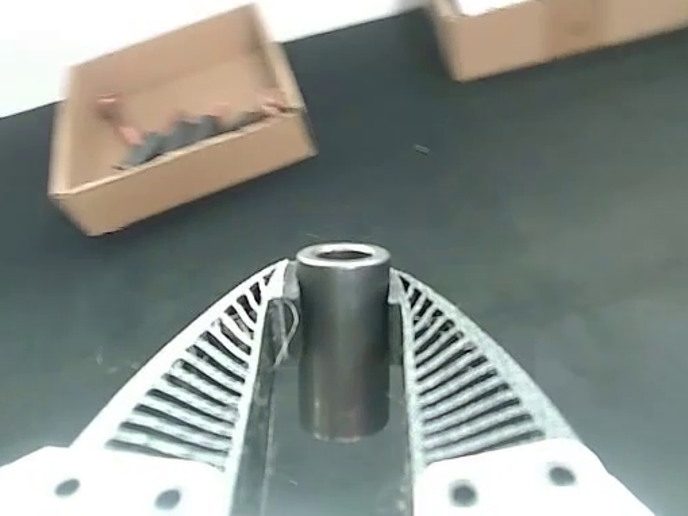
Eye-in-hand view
[request] Work out how long the dark metal sleeve is.
[reply] Approximately 0.040 meters.
[request] the dark metal sleeve, width
[reply] Approximately 0.018 meters.
